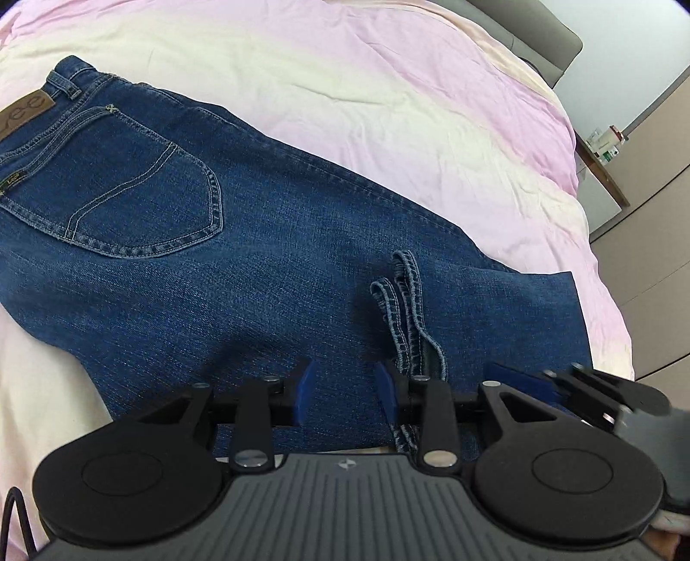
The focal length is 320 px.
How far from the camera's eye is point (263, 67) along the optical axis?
1.076 feet

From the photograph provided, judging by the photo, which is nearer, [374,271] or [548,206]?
[374,271]

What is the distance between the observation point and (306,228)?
245mm

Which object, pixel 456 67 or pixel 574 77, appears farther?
pixel 574 77

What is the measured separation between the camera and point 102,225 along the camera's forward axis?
14.9 cm

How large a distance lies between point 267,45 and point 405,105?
9.13 inches

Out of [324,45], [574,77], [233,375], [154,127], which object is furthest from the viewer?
[574,77]

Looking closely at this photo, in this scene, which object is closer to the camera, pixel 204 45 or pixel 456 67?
pixel 204 45

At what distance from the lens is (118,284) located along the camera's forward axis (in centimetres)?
14.6

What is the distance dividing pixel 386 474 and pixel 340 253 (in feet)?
0.656

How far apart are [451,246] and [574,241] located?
49.8 cm

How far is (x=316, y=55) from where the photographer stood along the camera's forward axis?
398mm

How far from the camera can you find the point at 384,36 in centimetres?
52.5

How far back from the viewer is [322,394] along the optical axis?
0.190 m

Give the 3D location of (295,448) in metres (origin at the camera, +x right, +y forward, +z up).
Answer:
(-0.029, 0.164, -0.091)

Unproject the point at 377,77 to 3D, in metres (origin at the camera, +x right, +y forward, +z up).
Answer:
(0.051, 0.449, 0.349)

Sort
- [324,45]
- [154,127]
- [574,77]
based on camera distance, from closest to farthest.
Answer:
[154,127] < [324,45] < [574,77]

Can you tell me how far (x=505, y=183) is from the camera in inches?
19.90

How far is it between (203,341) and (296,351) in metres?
0.059

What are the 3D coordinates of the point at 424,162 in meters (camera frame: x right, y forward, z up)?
(0.102, 0.387, 0.163)

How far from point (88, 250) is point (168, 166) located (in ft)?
0.298

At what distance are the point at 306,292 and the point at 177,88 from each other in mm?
262

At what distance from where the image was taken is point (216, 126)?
0.231 metres
